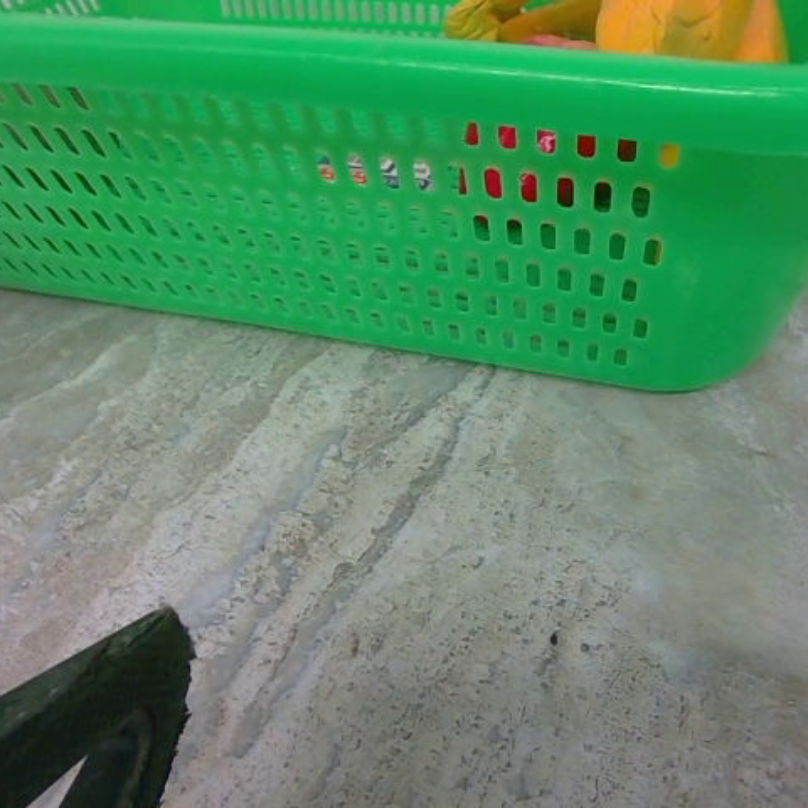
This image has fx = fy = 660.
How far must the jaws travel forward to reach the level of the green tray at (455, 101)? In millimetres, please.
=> 42 millimeters
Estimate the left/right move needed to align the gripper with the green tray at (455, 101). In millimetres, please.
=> Left: 9 millimeters
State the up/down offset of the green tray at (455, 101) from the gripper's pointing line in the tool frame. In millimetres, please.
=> Up: 71 millimeters
